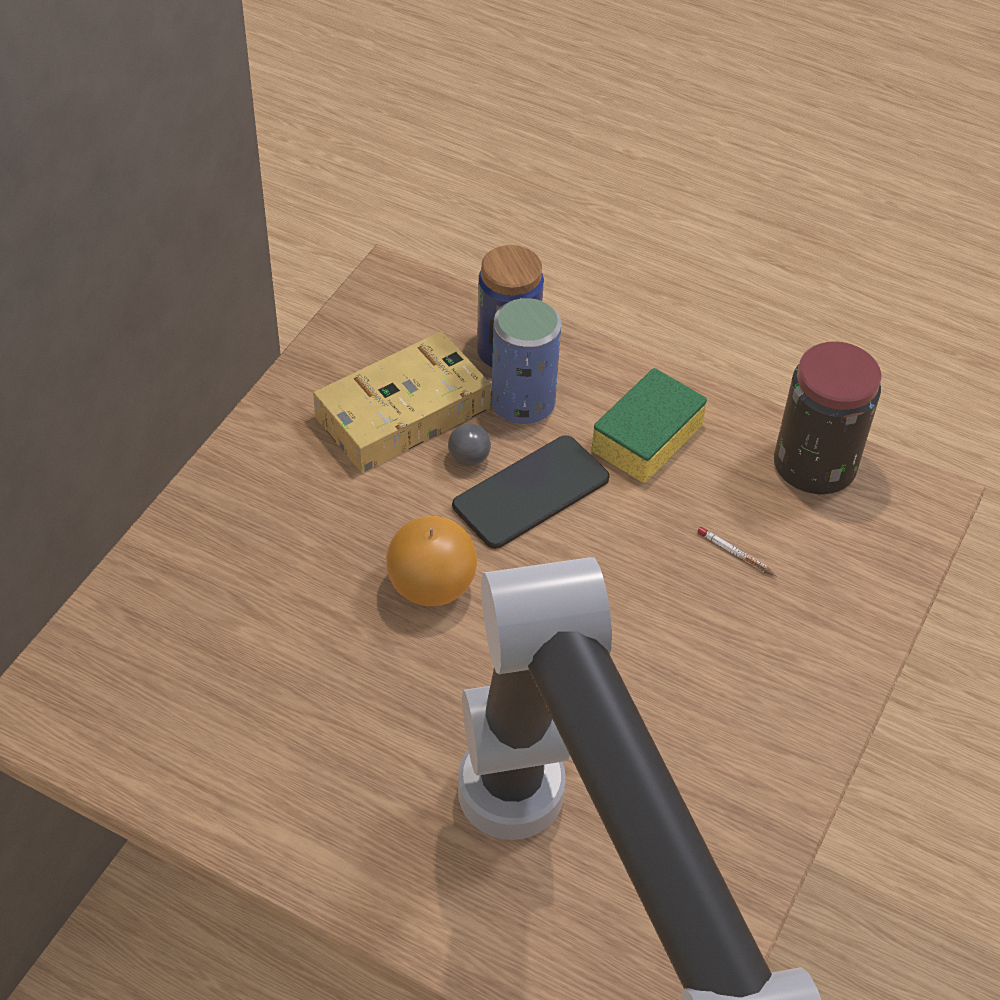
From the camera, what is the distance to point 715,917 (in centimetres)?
103.3

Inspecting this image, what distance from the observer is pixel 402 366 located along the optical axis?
5.588 ft

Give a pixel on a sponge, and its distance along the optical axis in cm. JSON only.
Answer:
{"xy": [648, 425], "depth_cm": 166.0}

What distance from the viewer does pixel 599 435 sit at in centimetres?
166.2

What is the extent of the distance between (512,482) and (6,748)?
1.756 ft

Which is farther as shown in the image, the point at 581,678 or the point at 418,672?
the point at 418,672

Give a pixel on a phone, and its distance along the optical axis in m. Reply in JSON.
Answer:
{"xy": [530, 491], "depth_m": 1.646}

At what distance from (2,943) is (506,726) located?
1086 mm

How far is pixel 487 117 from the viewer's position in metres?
3.298

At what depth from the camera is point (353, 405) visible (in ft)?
5.474

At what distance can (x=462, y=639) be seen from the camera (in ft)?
5.068

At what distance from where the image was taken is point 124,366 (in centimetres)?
180.3

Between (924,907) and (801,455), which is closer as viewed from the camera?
(801,455)

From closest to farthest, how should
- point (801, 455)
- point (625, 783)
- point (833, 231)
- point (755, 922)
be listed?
point (625, 783)
point (755, 922)
point (801, 455)
point (833, 231)

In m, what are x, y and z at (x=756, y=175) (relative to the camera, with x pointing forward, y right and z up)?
(3.211, 0.491, 0.621)

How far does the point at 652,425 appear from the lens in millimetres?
1660

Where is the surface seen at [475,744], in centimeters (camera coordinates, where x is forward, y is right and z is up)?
(132.1, -1.9, -19.2)

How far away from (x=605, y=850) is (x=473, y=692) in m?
0.194

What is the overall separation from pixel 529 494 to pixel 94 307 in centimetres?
48.4
